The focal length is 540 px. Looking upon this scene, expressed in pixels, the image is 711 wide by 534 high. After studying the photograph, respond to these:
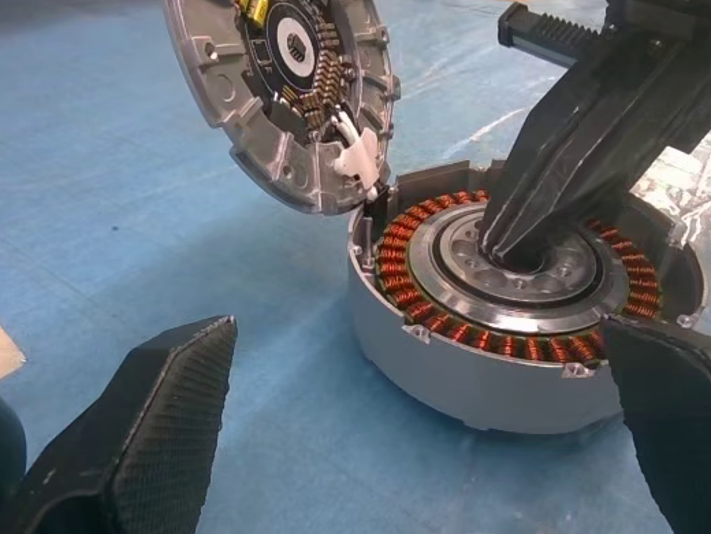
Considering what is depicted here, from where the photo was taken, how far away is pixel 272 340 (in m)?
0.17

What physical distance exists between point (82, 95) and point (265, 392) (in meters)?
0.25

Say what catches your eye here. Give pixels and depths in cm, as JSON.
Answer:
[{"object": "lid", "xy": [280, 69], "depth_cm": 13.7}]

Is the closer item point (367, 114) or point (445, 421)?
point (445, 421)

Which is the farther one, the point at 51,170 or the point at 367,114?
the point at 51,170

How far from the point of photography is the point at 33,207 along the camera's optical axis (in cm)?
21.6

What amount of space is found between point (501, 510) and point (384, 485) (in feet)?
0.10

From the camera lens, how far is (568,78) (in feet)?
0.47

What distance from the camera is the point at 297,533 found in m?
0.12

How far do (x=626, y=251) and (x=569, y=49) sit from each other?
6.6 cm

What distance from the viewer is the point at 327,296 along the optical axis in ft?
0.60

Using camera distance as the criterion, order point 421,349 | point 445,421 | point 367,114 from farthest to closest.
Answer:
point 367,114 → point 445,421 → point 421,349

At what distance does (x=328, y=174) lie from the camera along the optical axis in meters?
0.15

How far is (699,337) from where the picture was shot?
0.252 ft

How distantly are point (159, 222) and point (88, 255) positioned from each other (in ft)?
0.10

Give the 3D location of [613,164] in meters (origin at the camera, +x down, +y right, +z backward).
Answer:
(-0.025, 0.063, -0.130)

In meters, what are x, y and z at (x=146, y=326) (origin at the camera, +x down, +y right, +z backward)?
(0.019, -0.065, -0.167)

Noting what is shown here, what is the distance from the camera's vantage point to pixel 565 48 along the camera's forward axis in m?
0.17
